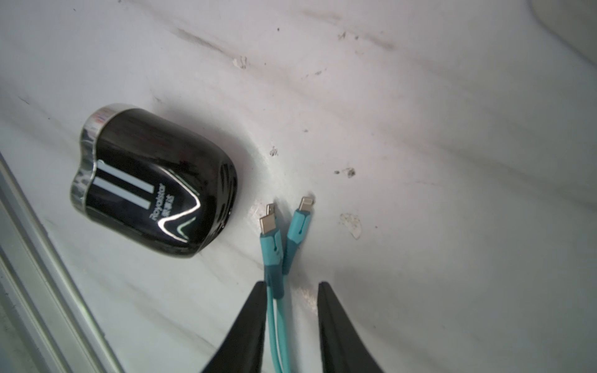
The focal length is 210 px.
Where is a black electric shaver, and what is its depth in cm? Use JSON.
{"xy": [154, 183], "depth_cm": 8.5}
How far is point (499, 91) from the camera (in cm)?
8.5
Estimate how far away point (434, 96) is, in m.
0.089
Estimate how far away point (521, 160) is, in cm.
8.6
